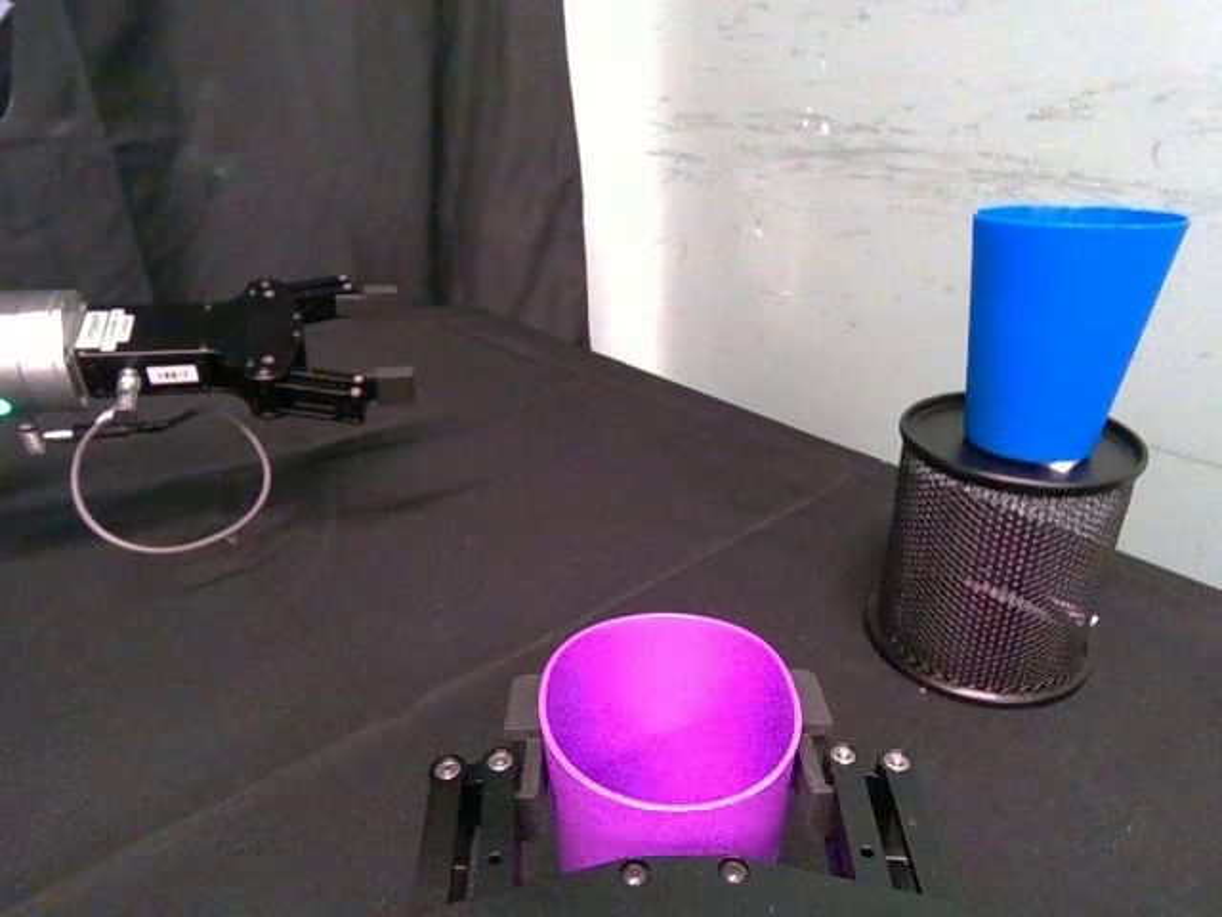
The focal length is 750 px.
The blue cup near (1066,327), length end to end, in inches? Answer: Around 3.8 inches
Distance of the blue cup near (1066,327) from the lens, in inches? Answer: Around 9.4 inches
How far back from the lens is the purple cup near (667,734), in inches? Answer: Around 6.9 inches
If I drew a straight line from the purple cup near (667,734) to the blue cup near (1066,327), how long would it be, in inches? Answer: Around 7.1 inches
